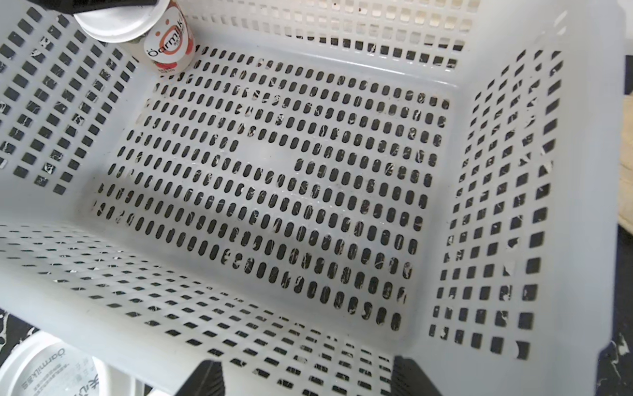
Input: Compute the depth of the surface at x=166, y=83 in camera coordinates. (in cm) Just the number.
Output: 29.1
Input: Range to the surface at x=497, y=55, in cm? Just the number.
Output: 22.2
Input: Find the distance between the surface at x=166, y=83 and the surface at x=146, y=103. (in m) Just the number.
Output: 0.025
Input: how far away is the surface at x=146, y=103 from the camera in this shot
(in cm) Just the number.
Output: 28.7
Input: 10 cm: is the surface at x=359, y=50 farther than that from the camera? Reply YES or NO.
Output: YES
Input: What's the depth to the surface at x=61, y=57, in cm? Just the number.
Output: 23.3
